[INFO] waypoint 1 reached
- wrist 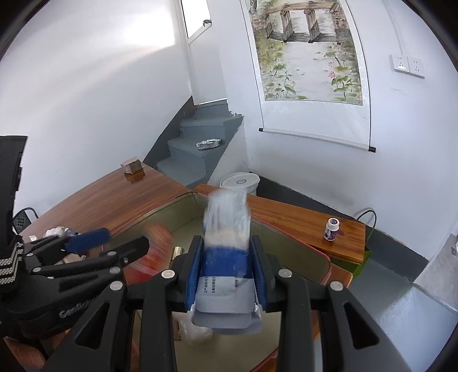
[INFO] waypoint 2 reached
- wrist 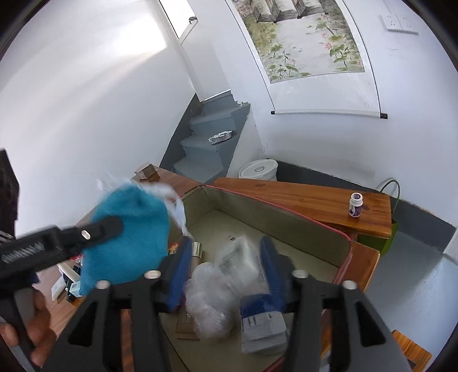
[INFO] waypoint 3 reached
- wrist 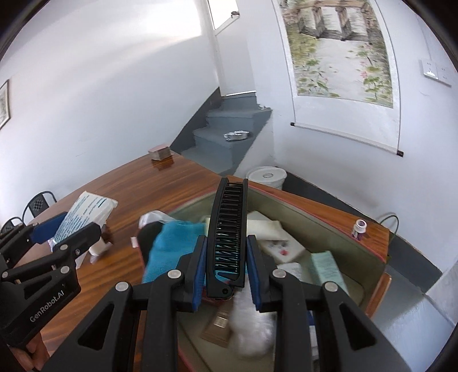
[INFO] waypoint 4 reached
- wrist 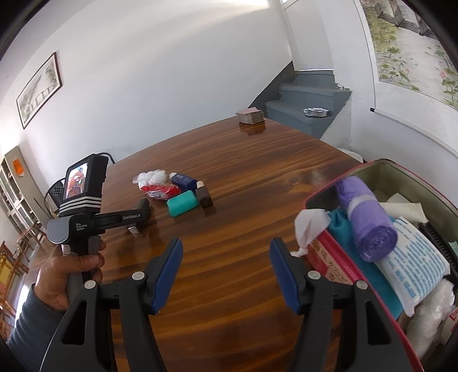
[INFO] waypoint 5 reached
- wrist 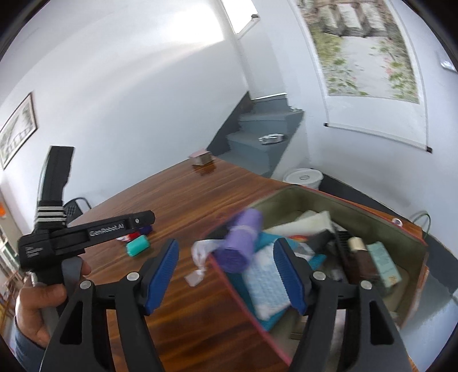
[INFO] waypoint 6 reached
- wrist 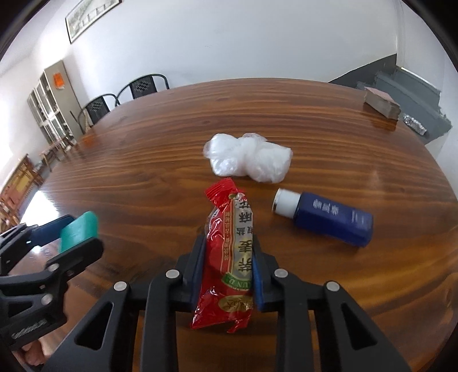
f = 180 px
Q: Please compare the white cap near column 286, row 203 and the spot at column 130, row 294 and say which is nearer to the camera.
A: The spot at column 130, row 294
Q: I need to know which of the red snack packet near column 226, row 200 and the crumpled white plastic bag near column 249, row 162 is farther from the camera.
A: The crumpled white plastic bag
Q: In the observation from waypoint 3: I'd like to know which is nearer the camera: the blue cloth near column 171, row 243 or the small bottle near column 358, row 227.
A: The blue cloth
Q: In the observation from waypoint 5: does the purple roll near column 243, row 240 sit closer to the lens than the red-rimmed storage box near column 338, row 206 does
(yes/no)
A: Yes
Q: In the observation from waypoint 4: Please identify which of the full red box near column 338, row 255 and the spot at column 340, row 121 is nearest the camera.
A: The full red box near column 338, row 255
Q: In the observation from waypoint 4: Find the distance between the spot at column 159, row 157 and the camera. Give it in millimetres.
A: Approx. 577mm
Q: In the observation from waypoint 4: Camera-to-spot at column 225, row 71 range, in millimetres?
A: Approx. 1533mm
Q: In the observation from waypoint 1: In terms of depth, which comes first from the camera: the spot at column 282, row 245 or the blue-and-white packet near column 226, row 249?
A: The blue-and-white packet near column 226, row 249
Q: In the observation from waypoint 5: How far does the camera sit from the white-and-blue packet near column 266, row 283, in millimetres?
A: Approx. 134mm
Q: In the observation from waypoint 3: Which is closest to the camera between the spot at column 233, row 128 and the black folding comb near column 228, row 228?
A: The black folding comb near column 228, row 228
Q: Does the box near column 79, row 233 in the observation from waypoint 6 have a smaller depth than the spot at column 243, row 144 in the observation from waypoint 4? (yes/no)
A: Yes
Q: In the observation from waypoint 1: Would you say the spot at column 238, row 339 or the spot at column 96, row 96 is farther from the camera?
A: The spot at column 96, row 96
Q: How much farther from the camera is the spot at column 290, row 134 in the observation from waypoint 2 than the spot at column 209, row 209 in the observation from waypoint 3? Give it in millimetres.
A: 874mm
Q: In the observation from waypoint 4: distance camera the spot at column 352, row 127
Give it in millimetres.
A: Approx. 1056mm
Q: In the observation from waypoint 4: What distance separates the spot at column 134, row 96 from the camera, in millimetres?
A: Approx. 1496mm
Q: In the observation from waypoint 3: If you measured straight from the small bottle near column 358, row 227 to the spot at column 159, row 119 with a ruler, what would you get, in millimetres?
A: Approx. 2011mm
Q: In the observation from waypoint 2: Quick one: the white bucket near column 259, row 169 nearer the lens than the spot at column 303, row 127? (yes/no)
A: No
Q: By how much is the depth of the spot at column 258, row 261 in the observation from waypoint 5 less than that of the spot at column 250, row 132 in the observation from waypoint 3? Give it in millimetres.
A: 1206mm
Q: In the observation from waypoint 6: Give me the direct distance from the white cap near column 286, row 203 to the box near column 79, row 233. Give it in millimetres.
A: Approx. 169mm
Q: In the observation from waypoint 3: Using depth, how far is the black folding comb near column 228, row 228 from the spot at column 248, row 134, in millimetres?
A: Approx. 1374mm
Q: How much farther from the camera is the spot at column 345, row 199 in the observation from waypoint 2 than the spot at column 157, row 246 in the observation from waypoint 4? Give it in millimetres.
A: 351mm
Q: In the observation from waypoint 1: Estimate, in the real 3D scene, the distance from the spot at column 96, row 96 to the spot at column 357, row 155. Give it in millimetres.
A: Approx. 2323mm
